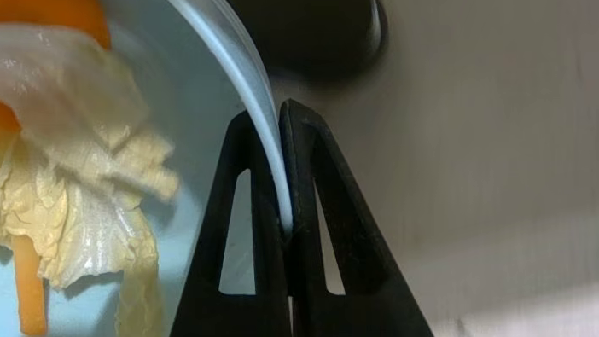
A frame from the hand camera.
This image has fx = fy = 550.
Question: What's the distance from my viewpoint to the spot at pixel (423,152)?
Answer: The spot at pixel (423,152) sits about 52.1 cm away.

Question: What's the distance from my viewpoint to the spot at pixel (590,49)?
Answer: The spot at pixel (590,49) sits about 39.2 cm away.

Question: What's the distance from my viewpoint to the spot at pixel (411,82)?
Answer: The spot at pixel (411,82) sits about 53.6 cm away.

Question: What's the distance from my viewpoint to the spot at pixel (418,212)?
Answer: The spot at pixel (418,212) sits about 52.3 cm away.

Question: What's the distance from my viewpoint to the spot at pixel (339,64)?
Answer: The spot at pixel (339,64) sits about 45.2 cm away.

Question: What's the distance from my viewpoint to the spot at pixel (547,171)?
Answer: The spot at pixel (547,171) sits about 41.6 cm away.

